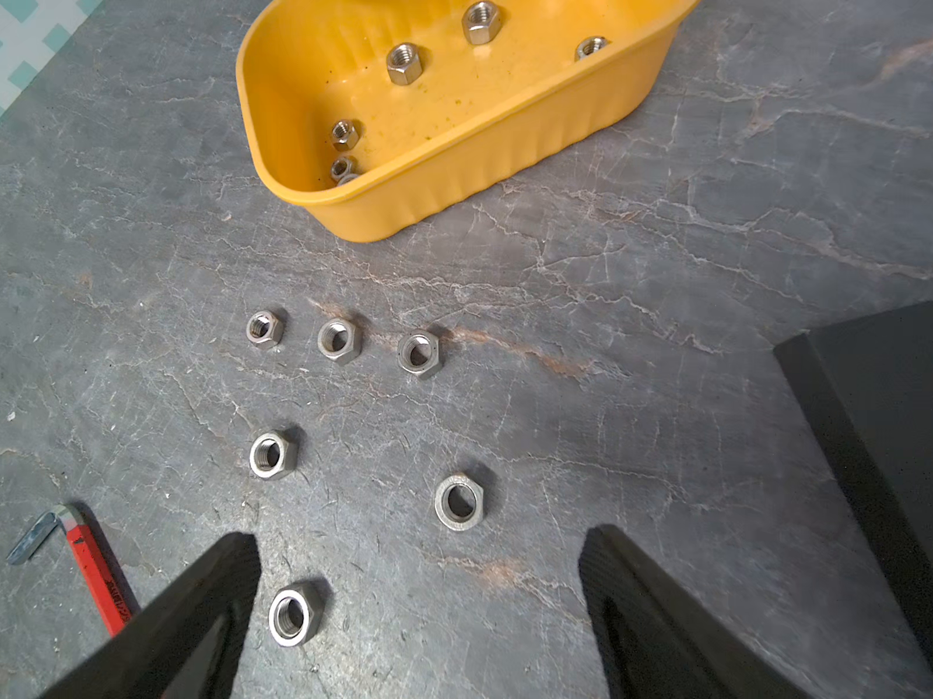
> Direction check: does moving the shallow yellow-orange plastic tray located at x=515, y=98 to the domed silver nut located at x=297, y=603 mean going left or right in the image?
left
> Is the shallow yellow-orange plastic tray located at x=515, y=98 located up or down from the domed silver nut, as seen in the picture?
up
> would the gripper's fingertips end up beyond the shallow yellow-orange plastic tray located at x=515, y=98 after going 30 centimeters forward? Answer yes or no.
yes
